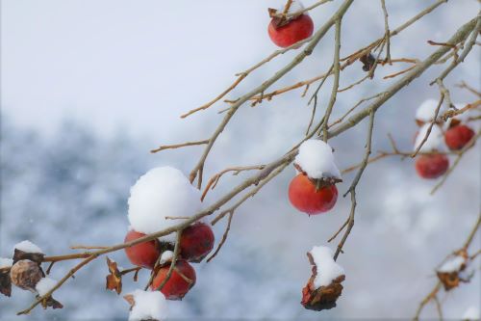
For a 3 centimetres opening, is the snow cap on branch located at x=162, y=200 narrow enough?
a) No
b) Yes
a)
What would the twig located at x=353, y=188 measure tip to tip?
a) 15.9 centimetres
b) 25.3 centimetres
a)
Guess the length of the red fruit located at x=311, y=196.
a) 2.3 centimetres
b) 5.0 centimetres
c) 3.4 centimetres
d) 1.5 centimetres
b)
